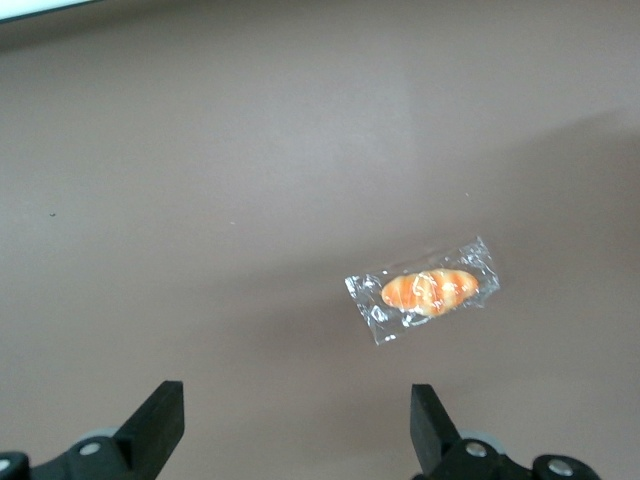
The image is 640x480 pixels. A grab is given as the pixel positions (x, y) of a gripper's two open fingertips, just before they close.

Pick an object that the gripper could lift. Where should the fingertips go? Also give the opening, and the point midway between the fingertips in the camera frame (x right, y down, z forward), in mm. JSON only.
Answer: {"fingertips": [[426, 263], [435, 320]], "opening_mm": 83, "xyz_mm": [151, 66, 542]}

